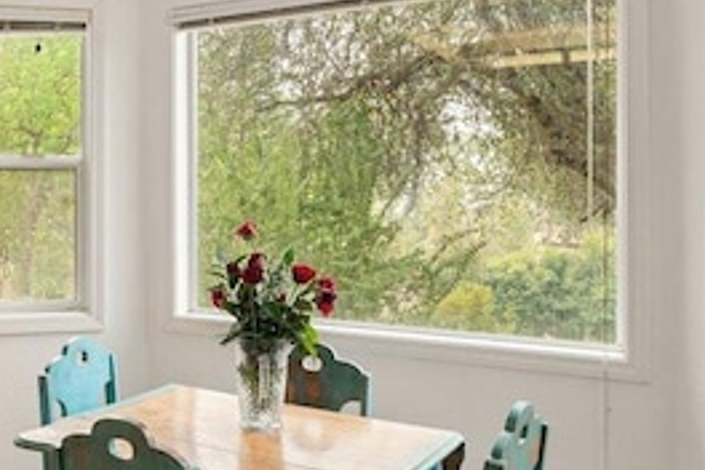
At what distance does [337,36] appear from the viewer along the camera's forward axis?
10.5 feet

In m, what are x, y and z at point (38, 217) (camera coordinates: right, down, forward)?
(-1.34, -0.07, 3.24)

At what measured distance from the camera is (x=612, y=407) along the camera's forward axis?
278cm

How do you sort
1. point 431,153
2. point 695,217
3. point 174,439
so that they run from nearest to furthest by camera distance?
1. point 174,439
2. point 695,217
3. point 431,153

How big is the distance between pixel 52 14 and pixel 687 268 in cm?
249

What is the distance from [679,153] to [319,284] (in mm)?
1200

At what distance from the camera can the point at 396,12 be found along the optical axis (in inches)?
122

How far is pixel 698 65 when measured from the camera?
2600 mm

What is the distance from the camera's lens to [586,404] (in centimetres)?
280

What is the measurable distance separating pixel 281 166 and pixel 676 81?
4.60 feet

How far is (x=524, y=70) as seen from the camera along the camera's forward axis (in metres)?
2.94

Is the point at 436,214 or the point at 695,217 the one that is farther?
the point at 436,214

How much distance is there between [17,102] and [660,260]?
2.45 m

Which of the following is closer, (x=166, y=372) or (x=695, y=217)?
(x=695, y=217)

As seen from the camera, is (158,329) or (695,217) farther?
(158,329)

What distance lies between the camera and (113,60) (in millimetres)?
3249

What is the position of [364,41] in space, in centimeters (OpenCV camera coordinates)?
(2, -75, 316)

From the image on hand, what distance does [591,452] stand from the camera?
2799 mm

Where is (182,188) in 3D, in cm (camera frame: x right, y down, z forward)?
(-73, -20, 334)

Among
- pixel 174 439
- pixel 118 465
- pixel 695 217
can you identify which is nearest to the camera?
pixel 118 465

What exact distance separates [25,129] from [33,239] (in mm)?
469

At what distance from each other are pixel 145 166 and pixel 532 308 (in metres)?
1.63

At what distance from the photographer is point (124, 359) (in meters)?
3.32
